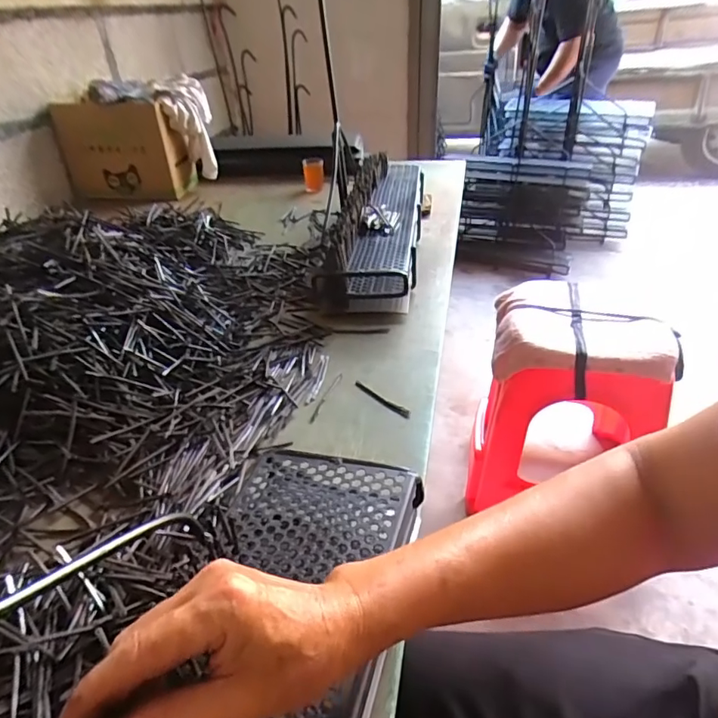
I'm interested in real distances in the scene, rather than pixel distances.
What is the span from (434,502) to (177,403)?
0.815m

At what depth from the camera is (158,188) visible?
4.720 ft

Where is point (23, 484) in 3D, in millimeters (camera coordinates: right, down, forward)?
(-358, 134, 544)

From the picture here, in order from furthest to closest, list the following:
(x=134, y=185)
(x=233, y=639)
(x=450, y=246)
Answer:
(x=134, y=185) → (x=450, y=246) → (x=233, y=639)

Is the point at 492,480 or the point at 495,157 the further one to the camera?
the point at 495,157

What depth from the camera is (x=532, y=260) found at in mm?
2472

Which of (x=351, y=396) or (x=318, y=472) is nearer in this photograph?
(x=318, y=472)

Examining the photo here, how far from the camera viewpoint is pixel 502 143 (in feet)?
8.502

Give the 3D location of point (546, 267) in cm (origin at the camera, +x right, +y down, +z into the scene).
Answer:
(90.5, -43.9, 246.0)

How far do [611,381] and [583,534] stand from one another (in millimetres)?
742

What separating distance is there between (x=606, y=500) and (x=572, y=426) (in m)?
1.222

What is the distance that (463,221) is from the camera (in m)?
2.594

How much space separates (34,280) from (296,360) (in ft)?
1.212

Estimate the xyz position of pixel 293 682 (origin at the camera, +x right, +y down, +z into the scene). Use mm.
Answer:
(-29, 145, 228)

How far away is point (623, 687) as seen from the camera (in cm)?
39.1

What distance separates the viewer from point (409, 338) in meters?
0.774

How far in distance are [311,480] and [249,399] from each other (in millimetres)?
238

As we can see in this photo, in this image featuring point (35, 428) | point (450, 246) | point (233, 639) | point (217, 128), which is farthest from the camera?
point (217, 128)

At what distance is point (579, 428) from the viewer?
1.442 m

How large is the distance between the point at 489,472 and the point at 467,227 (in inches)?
70.01

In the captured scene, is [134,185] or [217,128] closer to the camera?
[134,185]

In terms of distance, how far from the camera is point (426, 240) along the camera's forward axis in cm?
107.8

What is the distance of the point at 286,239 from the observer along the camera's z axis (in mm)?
1136
